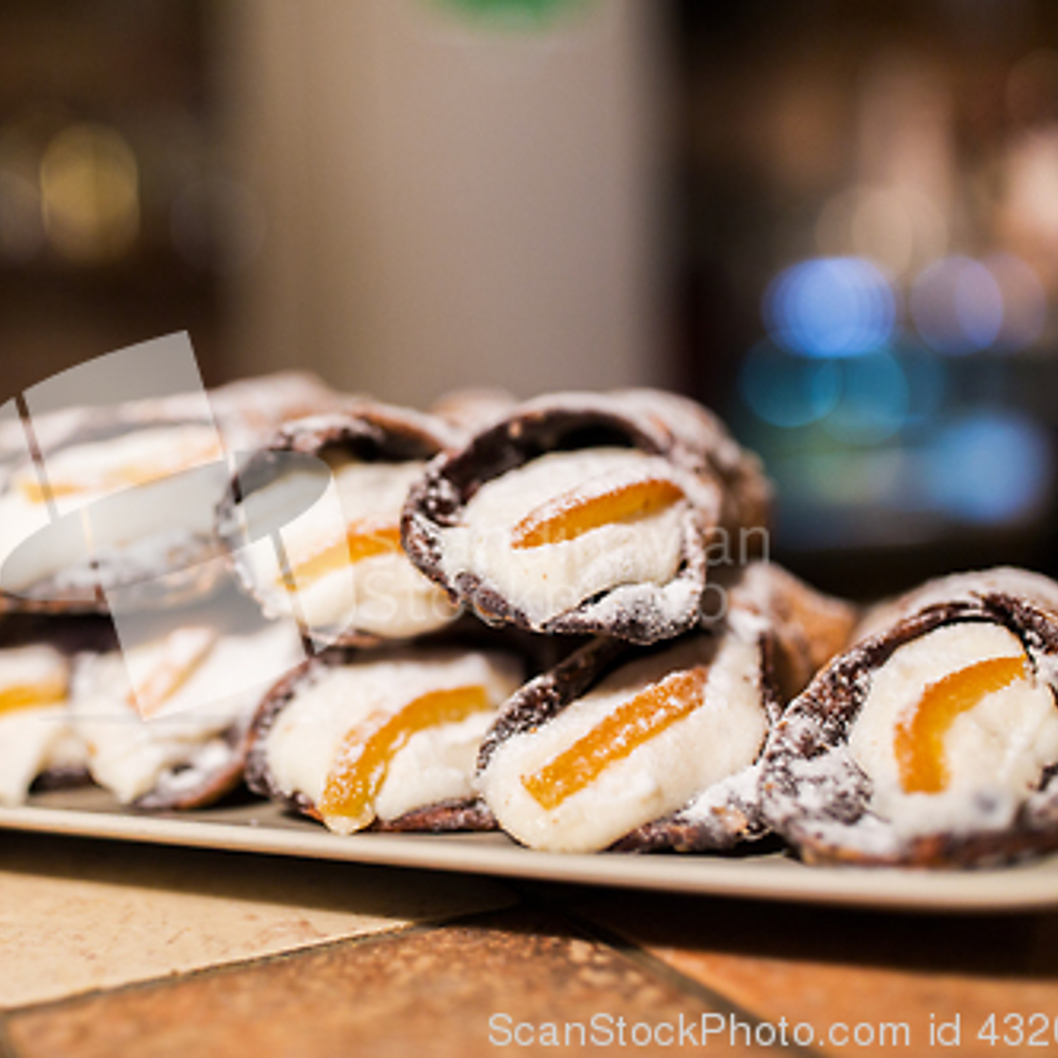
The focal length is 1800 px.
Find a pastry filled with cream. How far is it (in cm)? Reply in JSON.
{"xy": [659, 729], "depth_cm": 41.0}
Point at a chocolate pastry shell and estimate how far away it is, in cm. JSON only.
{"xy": [783, 675], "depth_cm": 45.1}
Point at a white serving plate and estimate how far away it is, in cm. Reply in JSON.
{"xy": [424, 853], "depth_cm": 40.8}
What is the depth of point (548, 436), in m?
0.462
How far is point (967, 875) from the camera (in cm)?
36.0
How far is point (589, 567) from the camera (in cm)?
42.3
